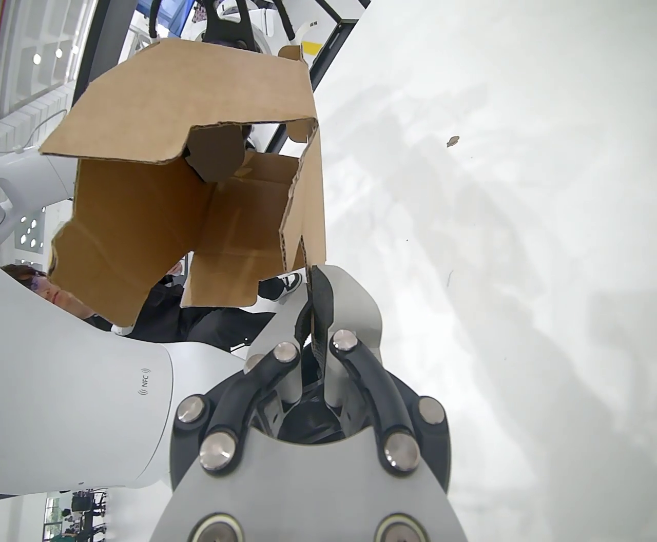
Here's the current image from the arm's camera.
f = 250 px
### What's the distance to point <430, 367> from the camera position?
Point <430, 367> sits about 23.4 cm away.

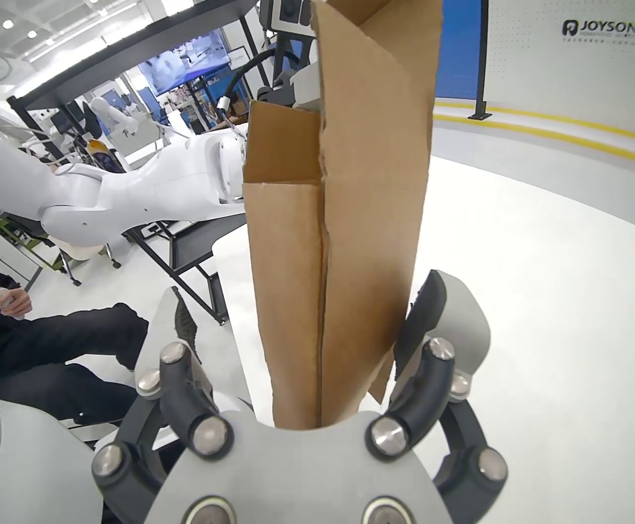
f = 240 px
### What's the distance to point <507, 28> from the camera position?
Point <507, 28> sits about 133.9 cm away.

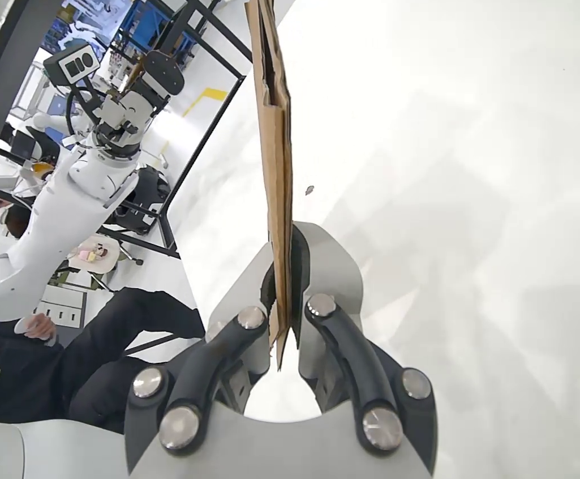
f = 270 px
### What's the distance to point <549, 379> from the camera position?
Point <549, 379> sits about 14.5 cm away.

